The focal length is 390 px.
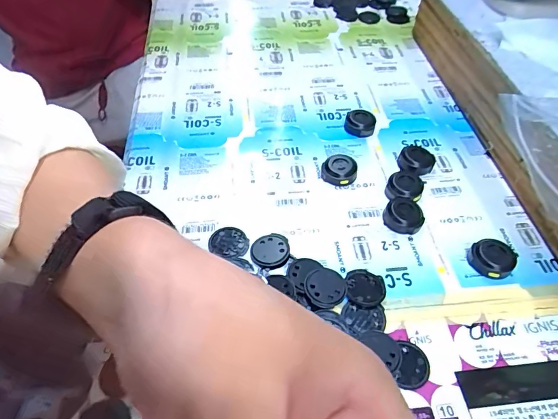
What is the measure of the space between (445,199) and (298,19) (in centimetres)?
35.3

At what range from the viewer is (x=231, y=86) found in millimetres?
440

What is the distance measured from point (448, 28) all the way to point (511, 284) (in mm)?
283

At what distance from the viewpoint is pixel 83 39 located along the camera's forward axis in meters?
0.742

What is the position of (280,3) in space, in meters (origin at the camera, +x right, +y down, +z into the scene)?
(0.003, -0.303, 0.579)

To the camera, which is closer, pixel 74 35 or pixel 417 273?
pixel 417 273

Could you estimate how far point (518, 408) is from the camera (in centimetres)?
23.5

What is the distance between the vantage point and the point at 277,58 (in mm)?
483

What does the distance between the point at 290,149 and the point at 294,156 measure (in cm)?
1.2

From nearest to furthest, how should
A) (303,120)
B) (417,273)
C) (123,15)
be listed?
(417,273) → (303,120) → (123,15)

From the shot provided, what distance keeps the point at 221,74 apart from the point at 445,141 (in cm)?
25.7

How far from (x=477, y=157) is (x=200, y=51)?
0.344 m

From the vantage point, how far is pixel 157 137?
15.26 inches

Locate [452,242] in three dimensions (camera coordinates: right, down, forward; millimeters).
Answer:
(137, 26, 311)

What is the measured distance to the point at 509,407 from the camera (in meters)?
0.235

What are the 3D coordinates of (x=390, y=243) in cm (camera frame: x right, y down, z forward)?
(8.8, 2.7, 30.9)

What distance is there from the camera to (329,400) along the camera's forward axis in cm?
9.3

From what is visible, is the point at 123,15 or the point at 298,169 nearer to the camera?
the point at 298,169

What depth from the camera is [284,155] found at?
1.219 feet

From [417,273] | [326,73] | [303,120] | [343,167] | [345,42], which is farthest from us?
[345,42]

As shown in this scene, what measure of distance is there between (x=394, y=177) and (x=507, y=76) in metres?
0.135

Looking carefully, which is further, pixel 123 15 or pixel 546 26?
pixel 123 15

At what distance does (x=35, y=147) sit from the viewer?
8.20 inches
